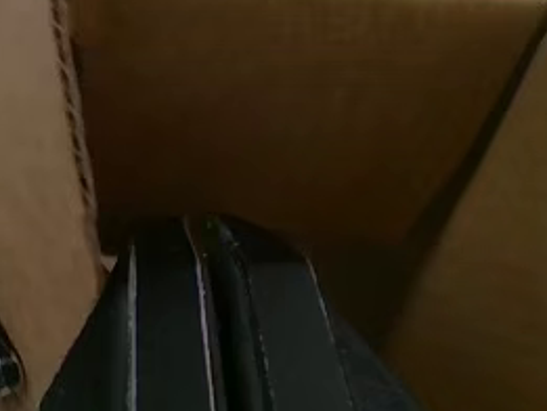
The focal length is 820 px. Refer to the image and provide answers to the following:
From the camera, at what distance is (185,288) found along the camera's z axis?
2.88 inches

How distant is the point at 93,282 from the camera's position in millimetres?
81

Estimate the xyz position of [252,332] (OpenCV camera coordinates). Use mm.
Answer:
(-2, 11, 70)

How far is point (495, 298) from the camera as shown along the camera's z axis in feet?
0.402

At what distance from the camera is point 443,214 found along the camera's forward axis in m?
0.124

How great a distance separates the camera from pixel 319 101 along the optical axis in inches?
4.08

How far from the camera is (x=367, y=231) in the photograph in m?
0.124

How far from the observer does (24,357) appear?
0.127 metres

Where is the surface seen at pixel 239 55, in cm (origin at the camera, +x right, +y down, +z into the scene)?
(-0.4, -1.7, 9.3)

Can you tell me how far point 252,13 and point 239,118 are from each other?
16 millimetres

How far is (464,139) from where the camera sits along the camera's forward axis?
11.6 cm

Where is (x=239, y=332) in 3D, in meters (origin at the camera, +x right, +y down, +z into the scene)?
(-0.003, 0.011, 0.070)

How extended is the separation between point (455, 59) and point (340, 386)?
5.4 cm

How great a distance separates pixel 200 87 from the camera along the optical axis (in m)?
0.094
